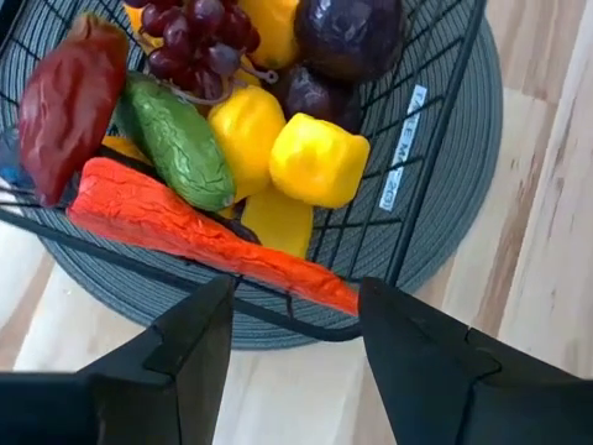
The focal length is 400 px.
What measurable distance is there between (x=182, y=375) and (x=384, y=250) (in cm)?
24.1

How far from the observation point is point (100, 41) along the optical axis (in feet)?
0.66

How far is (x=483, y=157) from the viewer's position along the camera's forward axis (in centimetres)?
30.3

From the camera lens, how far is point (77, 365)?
260 millimetres

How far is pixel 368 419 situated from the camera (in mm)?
273

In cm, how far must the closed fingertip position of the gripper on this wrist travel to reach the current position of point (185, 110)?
12.7

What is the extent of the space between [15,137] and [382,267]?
0.23 m

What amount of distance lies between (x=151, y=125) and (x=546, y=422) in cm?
18.3

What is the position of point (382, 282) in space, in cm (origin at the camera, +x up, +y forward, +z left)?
(-1.5, 10.3, -2.1)

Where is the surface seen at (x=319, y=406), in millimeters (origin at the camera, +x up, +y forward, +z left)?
(-125, 271, -15)

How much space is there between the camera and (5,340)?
257mm

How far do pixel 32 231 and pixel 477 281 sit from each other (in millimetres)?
275

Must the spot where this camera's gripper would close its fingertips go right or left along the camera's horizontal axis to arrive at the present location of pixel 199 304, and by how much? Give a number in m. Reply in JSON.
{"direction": "left", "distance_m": 0.023}

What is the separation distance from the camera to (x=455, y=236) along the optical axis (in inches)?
11.53

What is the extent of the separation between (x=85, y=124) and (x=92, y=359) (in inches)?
6.66

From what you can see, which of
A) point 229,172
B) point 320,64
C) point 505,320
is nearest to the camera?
point 229,172

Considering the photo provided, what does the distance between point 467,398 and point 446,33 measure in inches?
12.40

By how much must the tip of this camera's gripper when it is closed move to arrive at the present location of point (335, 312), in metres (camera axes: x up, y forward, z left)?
(-0.042, 0.169, -0.024)

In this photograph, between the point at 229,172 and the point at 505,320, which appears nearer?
the point at 229,172

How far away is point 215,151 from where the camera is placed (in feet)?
0.58

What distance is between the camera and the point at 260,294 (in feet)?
0.91

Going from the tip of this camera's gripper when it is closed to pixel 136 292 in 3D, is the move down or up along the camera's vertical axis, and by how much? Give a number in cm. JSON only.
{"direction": "down", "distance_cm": 2.8}

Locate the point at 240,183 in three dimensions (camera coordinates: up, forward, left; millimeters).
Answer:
(21, 215, 31)

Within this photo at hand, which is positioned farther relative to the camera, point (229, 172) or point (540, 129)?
point (540, 129)

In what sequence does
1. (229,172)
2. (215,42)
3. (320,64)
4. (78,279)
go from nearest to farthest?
(229,172), (215,42), (320,64), (78,279)

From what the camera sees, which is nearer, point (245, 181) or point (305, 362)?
point (245, 181)

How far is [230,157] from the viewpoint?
0.684 feet
